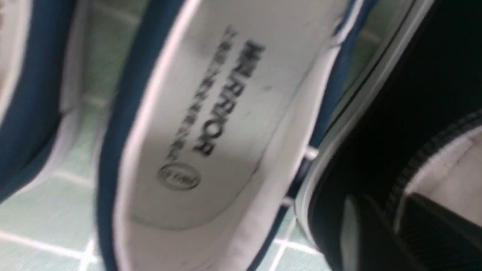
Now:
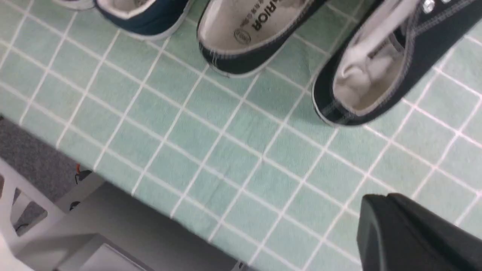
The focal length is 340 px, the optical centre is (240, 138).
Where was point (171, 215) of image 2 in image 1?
out of view
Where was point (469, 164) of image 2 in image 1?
out of view
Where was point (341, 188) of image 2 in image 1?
out of view
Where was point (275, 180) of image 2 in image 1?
out of view
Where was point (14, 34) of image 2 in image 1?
out of view
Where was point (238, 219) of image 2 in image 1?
out of view
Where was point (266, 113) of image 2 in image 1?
out of view
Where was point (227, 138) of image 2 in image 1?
out of view
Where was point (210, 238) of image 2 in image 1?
out of view
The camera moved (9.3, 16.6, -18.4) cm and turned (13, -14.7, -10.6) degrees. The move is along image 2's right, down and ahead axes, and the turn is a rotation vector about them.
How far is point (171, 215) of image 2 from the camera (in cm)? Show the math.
In image 1: out of view, so can't triangulate
Depth ~ 33.8 cm
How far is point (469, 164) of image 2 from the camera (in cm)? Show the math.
In image 1: out of view, so can't triangulate
Depth ~ 29.5 cm
